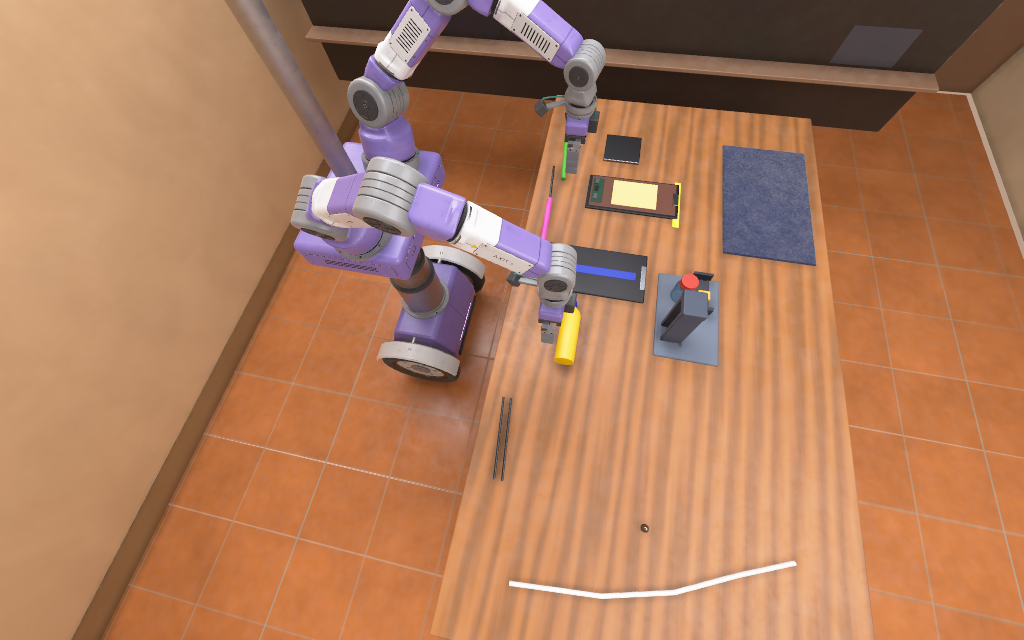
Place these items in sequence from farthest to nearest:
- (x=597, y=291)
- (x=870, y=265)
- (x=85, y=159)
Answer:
1. (x=870, y=265)
2. (x=85, y=159)
3. (x=597, y=291)

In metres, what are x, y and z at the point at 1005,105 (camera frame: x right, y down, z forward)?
(2.755, -1.197, 2.177)

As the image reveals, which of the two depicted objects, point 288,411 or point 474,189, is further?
point 474,189

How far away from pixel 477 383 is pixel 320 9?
1.710 m

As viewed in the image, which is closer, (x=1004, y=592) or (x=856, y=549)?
(x=856, y=549)

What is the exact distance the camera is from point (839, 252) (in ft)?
6.574

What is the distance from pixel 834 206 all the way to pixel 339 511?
9.492 feet

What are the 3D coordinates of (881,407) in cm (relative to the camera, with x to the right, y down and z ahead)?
(160.2, 37.9, 169.2)

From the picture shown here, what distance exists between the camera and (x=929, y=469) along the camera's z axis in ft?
5.206

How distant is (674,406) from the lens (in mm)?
998

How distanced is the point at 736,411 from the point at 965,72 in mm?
3008

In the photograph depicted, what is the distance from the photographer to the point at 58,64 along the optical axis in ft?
3.672

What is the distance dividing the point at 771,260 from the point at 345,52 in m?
1.931

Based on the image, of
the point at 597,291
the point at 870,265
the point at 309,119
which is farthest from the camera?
the point at 870,265

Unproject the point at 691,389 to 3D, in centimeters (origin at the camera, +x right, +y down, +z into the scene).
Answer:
(46.6, 18.0, 101.3)

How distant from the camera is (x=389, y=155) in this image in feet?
3.297

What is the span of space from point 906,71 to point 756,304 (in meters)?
1.129

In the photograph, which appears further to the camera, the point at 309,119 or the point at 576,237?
the point at 576,237

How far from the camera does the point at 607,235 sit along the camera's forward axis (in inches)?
47.85

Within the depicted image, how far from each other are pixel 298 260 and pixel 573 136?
1833 millimetres

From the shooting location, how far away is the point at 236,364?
6.293 feet

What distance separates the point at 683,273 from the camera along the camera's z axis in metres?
1.149

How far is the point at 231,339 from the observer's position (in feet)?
6.115
